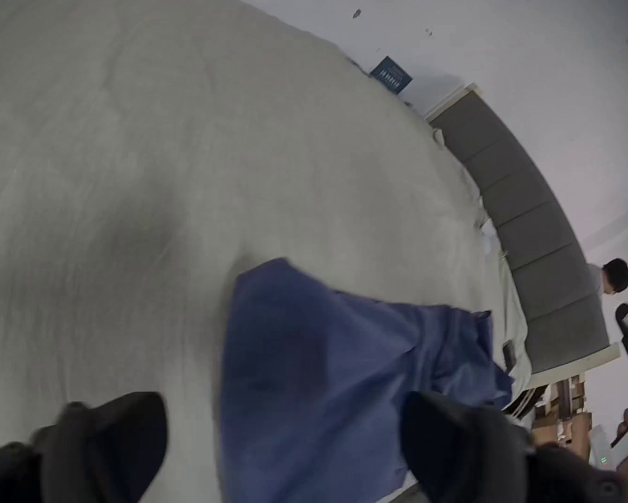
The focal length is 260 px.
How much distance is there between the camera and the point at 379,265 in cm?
29.1

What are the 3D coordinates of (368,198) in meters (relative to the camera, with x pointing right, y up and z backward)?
(0.072, 0.069, -0.339)

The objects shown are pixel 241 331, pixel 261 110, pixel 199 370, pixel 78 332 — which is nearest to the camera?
pixel 78 332

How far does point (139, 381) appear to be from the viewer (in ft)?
0.336

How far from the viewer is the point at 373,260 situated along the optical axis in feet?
0.941

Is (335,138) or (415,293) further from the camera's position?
(335,138)

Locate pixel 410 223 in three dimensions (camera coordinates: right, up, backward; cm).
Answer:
(14.9, 4.5, -39.3)

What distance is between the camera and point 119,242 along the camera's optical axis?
126 mm

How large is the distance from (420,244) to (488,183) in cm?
69.7

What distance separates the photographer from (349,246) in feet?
0.881

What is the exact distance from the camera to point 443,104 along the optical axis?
3.507 ft

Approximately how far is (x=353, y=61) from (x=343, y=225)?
0.901 m

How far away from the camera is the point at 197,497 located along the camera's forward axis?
0.292ft

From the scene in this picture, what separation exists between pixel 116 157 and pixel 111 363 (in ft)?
0.451

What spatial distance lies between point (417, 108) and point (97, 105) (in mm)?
1359

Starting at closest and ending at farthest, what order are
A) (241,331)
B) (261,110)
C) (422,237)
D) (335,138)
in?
(241,331), (261,110), (335,138), (422,237)

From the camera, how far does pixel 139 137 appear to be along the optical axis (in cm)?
16.2

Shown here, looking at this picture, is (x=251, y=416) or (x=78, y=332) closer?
(x=78, y=332)

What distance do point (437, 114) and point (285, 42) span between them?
0.894 metres

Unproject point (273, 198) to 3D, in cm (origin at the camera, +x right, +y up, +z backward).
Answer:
(-3.5, 4.6, -22.6)

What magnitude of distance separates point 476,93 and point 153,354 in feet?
4.726

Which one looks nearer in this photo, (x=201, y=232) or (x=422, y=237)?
(x=201, y=232)

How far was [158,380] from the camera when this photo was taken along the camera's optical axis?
109 mm
